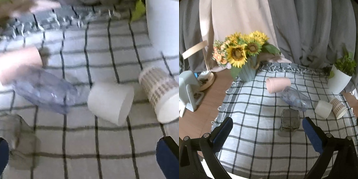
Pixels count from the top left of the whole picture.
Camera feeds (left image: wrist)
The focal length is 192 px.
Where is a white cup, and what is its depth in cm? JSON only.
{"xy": [111, 101], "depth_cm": 30.2}
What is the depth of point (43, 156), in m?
0.32
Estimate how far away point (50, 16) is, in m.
0.55
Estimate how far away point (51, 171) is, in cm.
29.6
